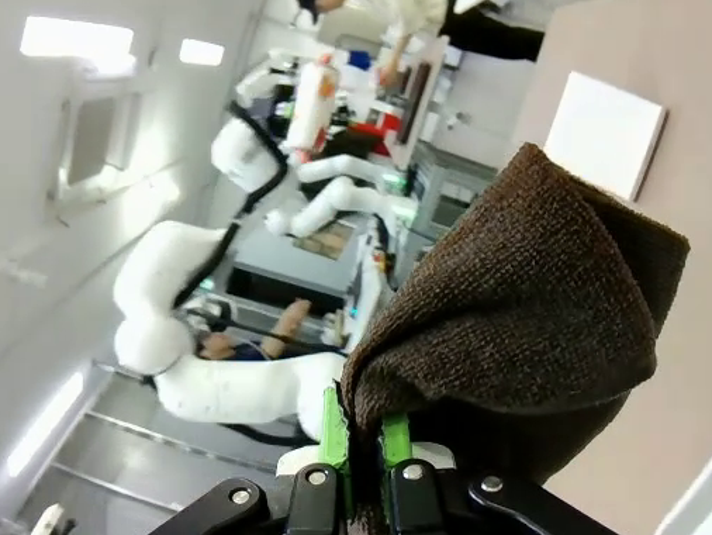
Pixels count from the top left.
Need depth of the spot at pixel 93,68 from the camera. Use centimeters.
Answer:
It's 234.1 centimeters away.
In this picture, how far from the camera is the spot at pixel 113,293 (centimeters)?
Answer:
It's roughly 350.6 centimeters from the lens.
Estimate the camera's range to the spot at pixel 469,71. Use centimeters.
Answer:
It's about 473.4 centimeters away.
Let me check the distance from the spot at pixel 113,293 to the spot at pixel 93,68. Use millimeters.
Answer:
Around 1753 millimeters, point to point.
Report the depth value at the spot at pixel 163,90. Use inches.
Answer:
Close to 133.9 inches.
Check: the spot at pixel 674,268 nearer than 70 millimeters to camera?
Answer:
No
